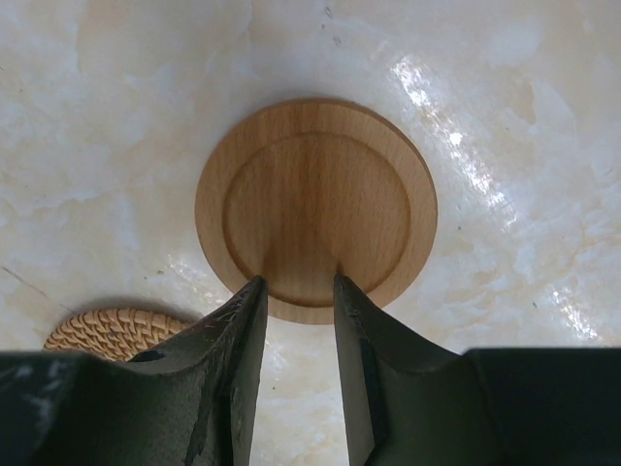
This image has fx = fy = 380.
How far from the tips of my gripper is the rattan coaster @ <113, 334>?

8.9 cm

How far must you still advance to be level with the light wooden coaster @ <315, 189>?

2.3 cm

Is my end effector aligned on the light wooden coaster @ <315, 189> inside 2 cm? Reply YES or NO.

NO

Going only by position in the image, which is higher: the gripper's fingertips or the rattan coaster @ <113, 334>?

the gripper's fingertips

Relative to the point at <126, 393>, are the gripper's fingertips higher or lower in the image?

higher

